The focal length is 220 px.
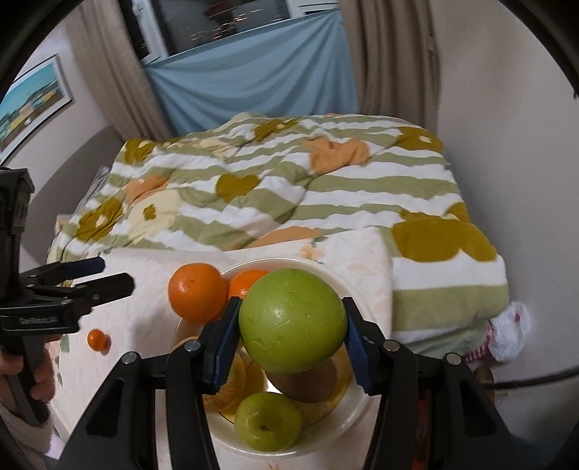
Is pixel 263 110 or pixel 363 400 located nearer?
pixel 363 400

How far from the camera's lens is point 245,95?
1154 mm

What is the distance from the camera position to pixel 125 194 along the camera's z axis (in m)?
0.821

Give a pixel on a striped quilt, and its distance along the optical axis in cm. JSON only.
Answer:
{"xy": [290, 188], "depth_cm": 61.0}

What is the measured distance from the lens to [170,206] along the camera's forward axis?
2.335ft

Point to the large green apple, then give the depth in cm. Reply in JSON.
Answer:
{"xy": [291, 320], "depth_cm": 8.4}

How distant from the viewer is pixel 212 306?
0.187 meters

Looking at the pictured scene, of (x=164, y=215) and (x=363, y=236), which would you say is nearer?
(x=363, y=236)

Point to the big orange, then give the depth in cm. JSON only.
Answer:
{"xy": [197, 293], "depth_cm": 18.1}

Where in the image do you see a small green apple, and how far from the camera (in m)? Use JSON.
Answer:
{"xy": [268, 427], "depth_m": 0.116}

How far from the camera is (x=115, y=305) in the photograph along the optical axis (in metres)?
0.283

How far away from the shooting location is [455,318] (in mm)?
291

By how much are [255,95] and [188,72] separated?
510 mm

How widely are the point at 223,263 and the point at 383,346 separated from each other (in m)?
0.259

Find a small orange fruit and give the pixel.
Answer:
(97, 339)

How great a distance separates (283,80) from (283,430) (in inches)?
57.73

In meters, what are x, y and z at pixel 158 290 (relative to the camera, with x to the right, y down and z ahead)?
(-0.196, 0.064, 0.284)

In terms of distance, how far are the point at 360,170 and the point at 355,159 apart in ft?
0.176

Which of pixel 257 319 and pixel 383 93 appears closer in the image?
pixel 257 319

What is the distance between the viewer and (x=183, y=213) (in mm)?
702

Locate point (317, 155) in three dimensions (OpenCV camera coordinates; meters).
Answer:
(0.089, -0.298, 0.676)

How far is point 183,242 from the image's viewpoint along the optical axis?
0.586 metres
